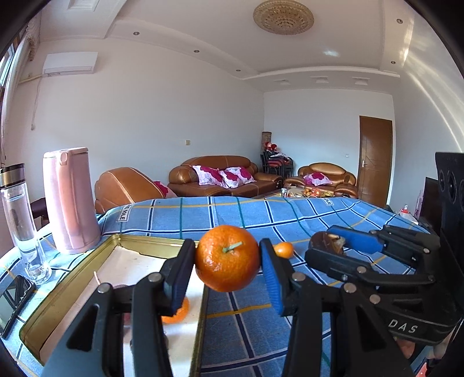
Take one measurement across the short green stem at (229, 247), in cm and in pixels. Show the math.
Real size ≈ 1.3 cm
Edges: (222, 250), (242, 243)
Size in pixels = sqrt((242 - 222)^2 + (250 - 243)^2) = 21 px
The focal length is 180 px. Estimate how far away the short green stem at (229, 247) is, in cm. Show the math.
Distance from the camera = focal length * real size / size in pixels = 180 * 1.3 / 21 = 11.1 cm
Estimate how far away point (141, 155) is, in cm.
233.5
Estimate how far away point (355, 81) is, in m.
2.46
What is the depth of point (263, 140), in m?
4.61
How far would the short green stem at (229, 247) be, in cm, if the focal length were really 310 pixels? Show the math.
Distance from the camera = focal length * real size / size in pixels = 310 * 1.3 / 21 = 19.2 cm
